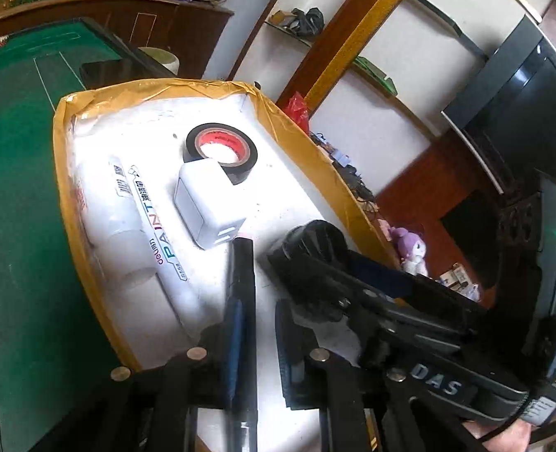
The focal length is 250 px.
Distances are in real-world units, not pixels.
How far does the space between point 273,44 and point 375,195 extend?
0.830 meters

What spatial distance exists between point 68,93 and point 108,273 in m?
0.222

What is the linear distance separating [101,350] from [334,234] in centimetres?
16.4

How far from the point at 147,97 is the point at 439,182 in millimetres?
1075

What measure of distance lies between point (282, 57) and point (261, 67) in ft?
0.367

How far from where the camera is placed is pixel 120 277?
0.324ft

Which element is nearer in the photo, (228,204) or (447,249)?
(228,204)

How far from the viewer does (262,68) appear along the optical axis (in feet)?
3.445

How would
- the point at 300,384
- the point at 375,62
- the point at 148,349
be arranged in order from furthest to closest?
the point at 375,62 > the point at 148,349 > the point at 300,384

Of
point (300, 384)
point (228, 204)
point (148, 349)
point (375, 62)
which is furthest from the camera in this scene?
point (375, 62)

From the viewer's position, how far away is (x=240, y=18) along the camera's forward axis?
3.296ft

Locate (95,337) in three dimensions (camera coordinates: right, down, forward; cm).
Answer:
(-9.4, 5.8, 9.8)

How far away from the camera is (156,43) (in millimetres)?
919

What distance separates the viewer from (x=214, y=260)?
0.153m

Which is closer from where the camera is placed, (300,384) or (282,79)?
(300,384)

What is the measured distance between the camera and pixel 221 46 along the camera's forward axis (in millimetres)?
1137

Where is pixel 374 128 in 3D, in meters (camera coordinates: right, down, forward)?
(0.414, -0.416, 0.974)

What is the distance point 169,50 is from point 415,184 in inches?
53.40

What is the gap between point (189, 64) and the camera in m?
1.152

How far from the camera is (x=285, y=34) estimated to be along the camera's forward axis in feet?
2.904

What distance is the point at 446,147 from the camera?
821 millimetres

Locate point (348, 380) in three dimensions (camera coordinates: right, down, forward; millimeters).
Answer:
(21, 44, 62)

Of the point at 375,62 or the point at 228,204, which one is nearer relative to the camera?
the point at 228,204
